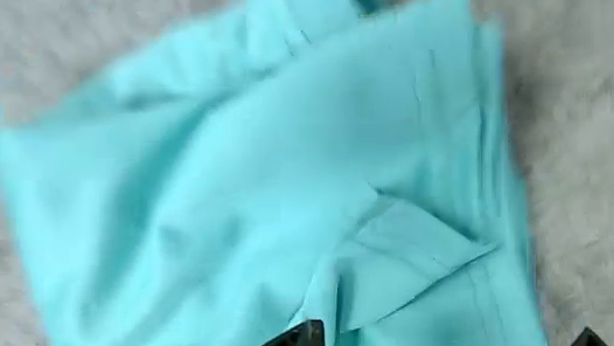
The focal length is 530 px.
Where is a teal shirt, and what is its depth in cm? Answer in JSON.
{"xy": [278, 198], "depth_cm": 20.8}
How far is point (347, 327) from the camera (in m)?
0.21
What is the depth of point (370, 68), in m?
0.20
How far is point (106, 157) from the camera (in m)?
0.20
